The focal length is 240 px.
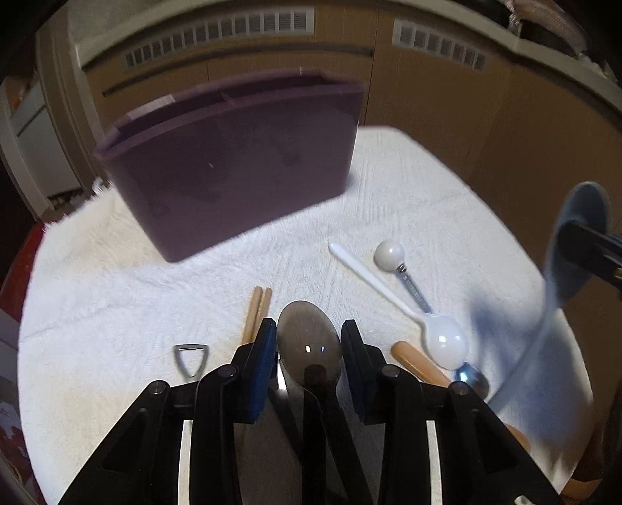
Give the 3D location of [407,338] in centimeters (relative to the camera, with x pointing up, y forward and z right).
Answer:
(-4.8, 14.2, 6.4)

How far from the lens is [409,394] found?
65 mm

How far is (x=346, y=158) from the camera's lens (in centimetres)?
18.5

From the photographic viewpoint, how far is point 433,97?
478 millimetres

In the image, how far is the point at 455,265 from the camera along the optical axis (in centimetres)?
17.6

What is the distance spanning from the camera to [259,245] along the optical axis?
18.1 cm

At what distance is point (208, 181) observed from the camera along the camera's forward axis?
0.135m

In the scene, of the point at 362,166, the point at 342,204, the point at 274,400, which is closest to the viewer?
the point at 274,400

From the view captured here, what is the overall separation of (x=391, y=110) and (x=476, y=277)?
58.0cm

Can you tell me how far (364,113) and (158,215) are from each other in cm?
63.0

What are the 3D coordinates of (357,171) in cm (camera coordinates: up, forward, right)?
(10.2, 24.5, 5.2)

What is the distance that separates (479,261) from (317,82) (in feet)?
0.722

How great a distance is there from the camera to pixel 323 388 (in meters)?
0.101

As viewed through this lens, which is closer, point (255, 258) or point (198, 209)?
point (198, 209)

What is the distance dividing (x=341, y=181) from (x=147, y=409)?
208mm

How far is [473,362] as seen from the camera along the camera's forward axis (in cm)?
13.0

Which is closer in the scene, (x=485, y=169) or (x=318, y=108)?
(x=318, y=108)

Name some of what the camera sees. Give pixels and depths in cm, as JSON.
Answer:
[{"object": "wooden handle", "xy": [416, 363], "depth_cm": 12.8}, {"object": "metal spoon", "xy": [309, 342], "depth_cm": 11.7}, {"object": "white plastic spoon", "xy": [420, 319], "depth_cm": 14.9}, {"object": "metal bottle opener", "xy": [190, 359], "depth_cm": 12.9}, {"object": "purple divided utensil holder", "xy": [237, 163], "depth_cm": 13.7}]
